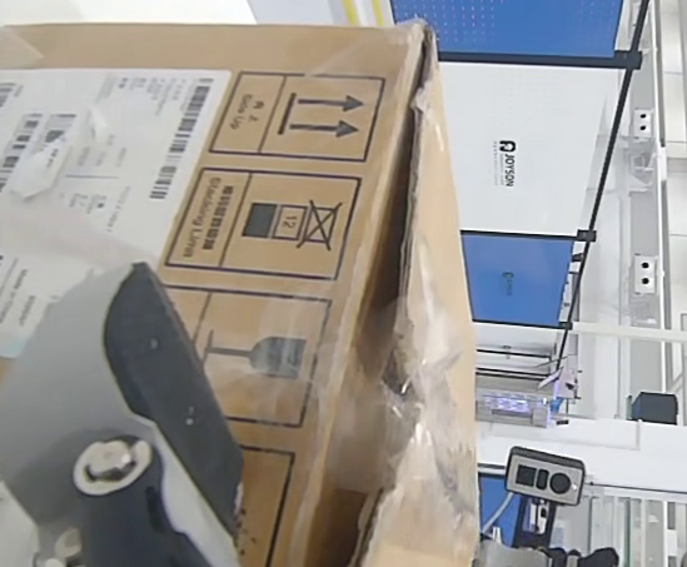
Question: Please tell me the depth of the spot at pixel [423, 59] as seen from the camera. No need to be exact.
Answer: 18 centimetres

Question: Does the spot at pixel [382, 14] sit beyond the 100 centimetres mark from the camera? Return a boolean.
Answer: true

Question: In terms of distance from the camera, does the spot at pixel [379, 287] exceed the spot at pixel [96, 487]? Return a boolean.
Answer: true

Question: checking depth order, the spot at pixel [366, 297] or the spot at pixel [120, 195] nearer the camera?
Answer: the spot at pixel [366, 297]

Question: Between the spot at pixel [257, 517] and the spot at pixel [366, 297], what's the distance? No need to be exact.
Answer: 5 centimetres

